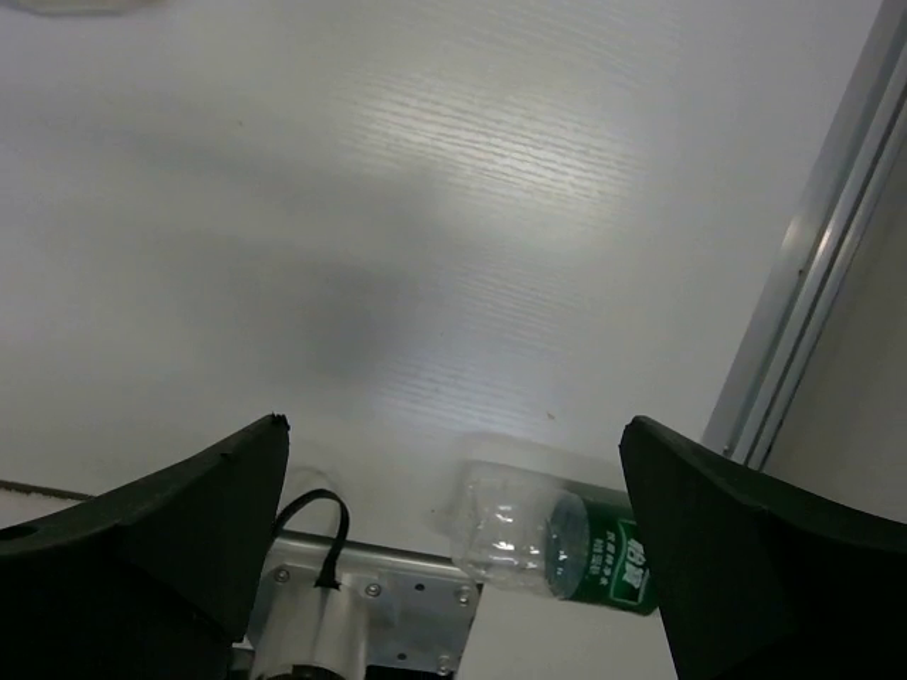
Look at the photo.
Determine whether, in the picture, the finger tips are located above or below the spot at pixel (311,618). above
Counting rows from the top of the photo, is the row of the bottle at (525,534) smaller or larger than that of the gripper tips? larger
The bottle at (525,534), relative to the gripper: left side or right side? right
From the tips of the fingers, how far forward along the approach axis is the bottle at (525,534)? 3 in
